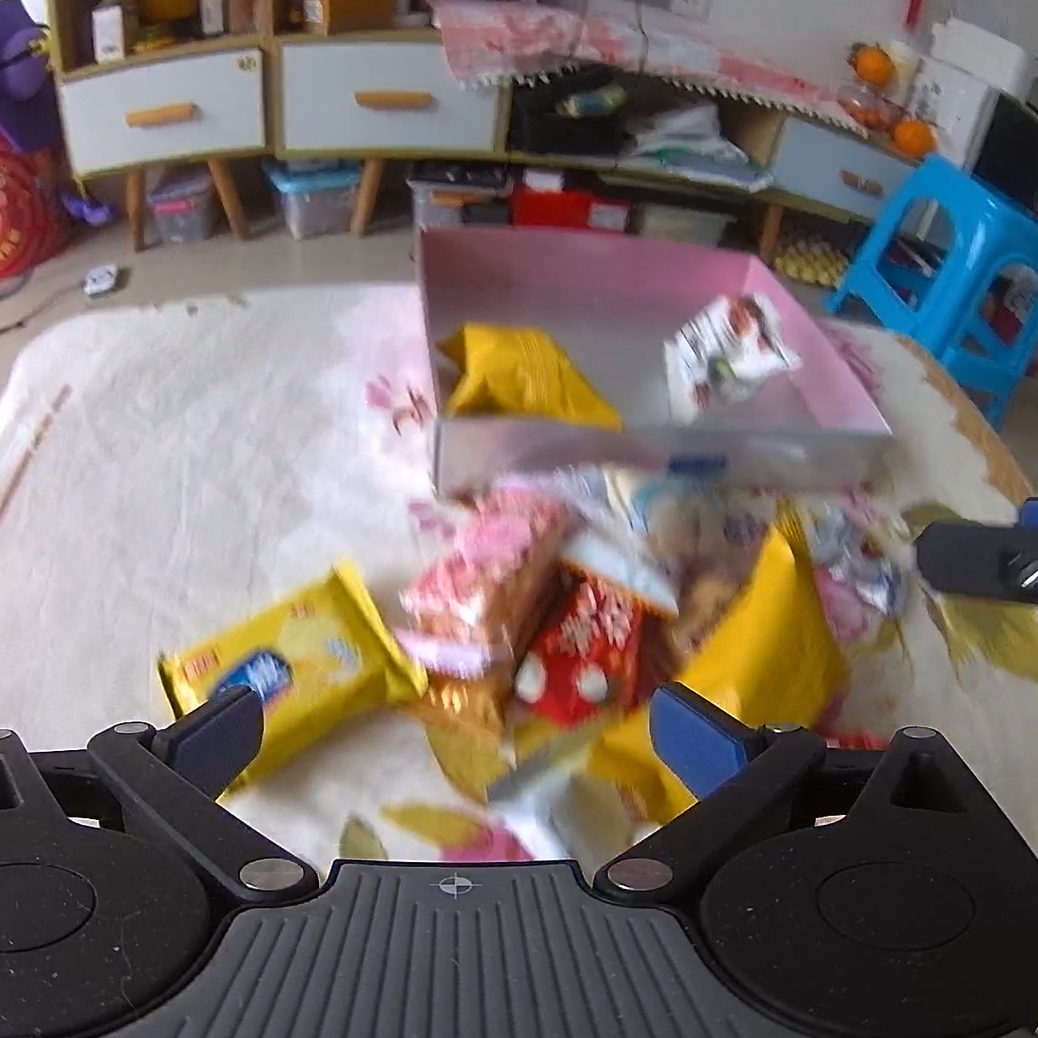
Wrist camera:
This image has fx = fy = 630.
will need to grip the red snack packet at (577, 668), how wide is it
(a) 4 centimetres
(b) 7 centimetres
(a) 4 centimetres

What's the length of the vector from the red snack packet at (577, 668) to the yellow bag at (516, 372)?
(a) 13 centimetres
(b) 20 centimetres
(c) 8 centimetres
(a) 13 centimetres

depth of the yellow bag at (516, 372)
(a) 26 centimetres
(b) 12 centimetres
(a) 26 centimetres

